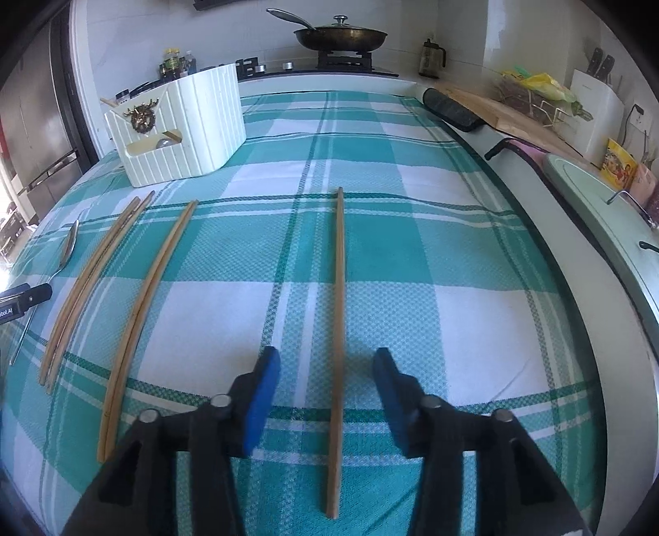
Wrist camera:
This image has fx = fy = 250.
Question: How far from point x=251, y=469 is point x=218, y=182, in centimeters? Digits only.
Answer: 25.9

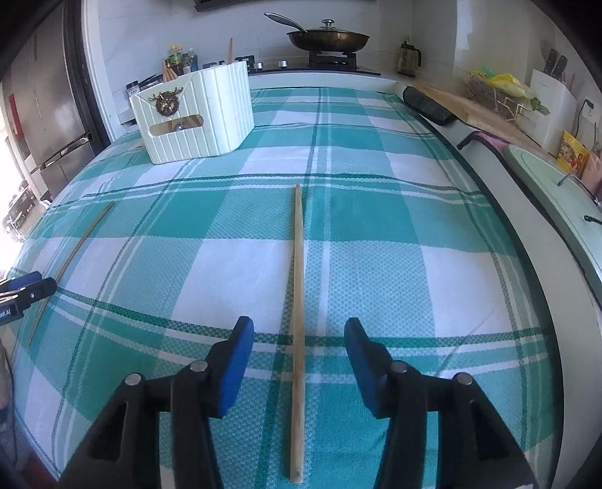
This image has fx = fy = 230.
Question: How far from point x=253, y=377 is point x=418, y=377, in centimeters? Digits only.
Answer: 8.8

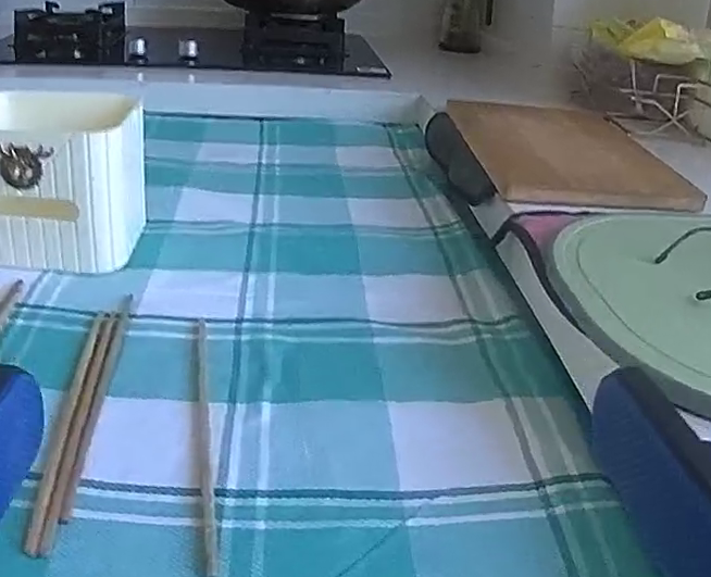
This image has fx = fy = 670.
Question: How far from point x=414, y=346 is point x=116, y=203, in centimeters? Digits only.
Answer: 26.2

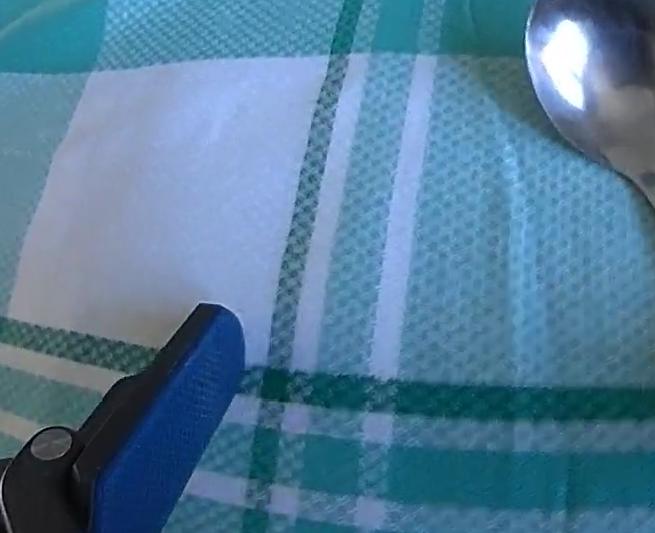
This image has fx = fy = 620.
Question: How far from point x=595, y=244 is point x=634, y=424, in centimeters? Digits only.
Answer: 3.7

